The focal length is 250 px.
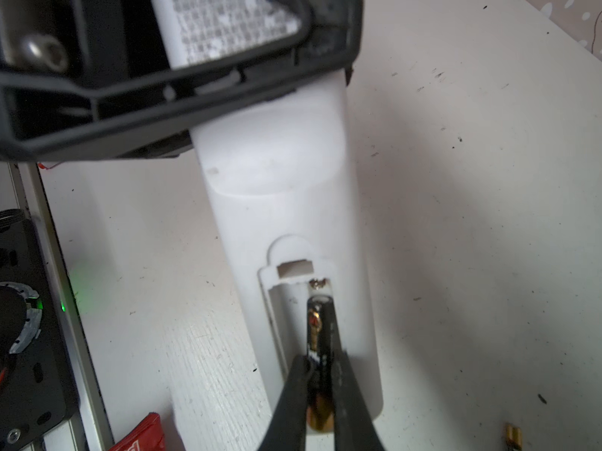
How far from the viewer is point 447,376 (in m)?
0.222

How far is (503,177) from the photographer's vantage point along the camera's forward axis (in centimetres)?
27.7

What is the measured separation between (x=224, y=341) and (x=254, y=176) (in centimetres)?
21.2

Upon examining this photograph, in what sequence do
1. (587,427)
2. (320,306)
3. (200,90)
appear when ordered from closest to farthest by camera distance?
(200,90) → (320,306) → (587,427)

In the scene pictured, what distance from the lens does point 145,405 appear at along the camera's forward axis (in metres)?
0.234

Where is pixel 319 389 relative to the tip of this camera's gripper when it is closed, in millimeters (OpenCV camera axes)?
(0, 4, -7)

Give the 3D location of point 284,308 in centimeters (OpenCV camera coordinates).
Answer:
(-0.6, 2.8, 9.4)

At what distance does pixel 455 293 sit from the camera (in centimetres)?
24.3

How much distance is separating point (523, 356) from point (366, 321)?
0.241 m

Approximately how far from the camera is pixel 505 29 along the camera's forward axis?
34.8 centimetres

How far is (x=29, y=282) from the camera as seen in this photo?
263 millimetres

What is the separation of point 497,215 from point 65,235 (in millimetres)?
466

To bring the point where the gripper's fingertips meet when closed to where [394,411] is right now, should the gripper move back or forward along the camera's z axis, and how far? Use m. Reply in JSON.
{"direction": "forward", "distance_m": 0.123}

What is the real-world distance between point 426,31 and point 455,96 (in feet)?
0.379

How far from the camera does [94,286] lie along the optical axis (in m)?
0.270

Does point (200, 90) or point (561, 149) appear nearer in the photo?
point (200, 90)

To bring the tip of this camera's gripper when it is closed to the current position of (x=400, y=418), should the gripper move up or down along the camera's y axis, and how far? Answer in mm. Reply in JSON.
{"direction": "down", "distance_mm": 108}

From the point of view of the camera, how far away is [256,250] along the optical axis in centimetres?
8.3

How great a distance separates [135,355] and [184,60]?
263mm

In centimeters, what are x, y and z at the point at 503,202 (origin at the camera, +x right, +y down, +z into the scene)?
(22.9, -2.5, 26.8)

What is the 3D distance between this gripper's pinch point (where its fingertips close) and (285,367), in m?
0.012

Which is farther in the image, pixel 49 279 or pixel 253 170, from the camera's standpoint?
pixel 49 279

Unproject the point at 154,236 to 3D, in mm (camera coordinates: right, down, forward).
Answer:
(-153, 11, 282)

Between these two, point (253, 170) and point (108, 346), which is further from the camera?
point (108, 346)

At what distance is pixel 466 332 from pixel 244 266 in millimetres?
244

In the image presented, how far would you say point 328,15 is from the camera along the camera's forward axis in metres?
0.061

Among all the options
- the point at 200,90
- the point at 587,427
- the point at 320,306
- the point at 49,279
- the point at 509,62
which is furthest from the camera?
the point at 509,62
